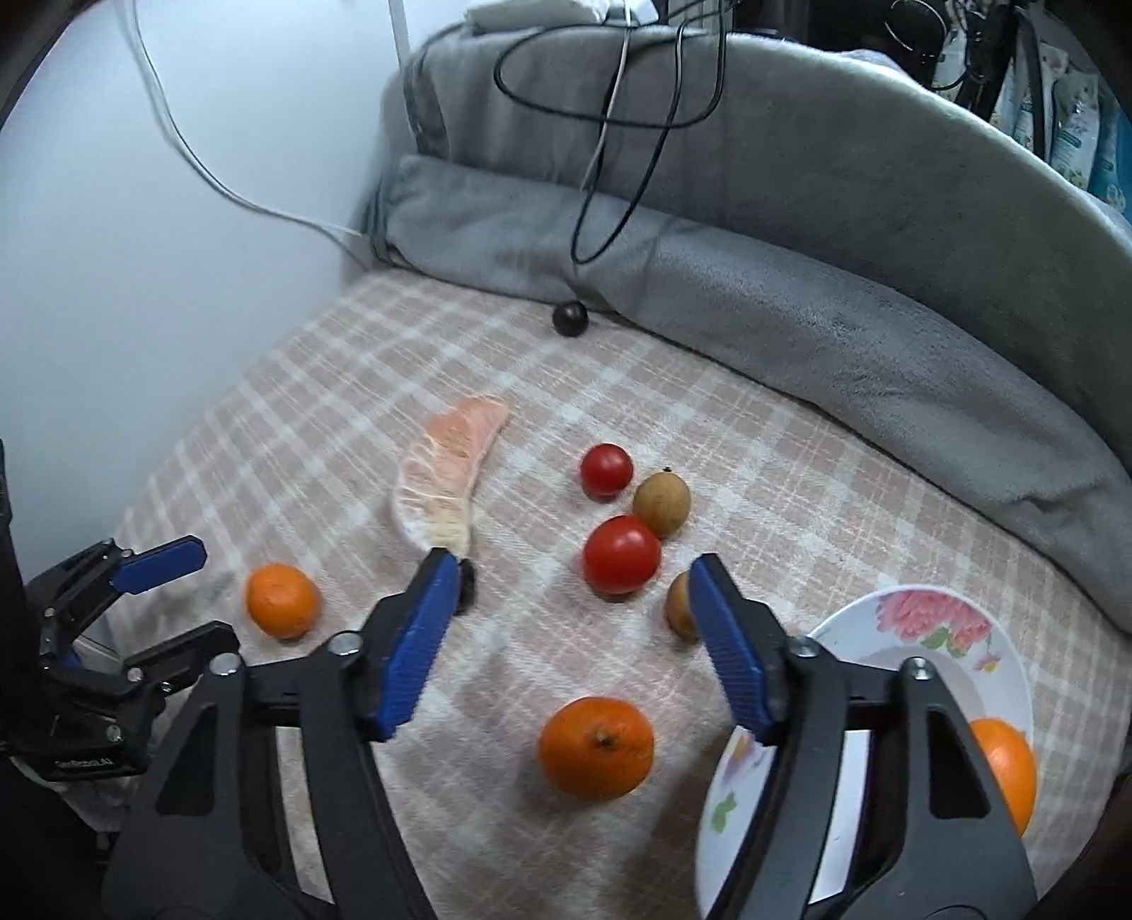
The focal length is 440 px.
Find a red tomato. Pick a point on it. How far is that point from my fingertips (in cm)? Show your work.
Where the fingertips would meet: at (573, 566), depth ≈ 12.9 cm
Red tomato: at (622, 550), depth ≈ 16.5 cm
Forward = object depth − fingertip depth = 16.5 − 12.9 = 3.6 cm
Right of the fingertips ≈ 2.0 cm
Down from the fingertips ≈ 0.4 cm
Distance = √(forward² + right² + down²) = √(3.6² + 2.0² + 0.4²) = 4.1 cm
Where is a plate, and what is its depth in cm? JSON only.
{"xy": [886, 627], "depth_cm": 13.3}
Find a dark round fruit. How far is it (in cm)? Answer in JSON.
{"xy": [469, 579], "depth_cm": 17.7}
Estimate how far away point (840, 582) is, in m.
0.172
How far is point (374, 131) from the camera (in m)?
0.299
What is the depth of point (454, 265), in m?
0.323
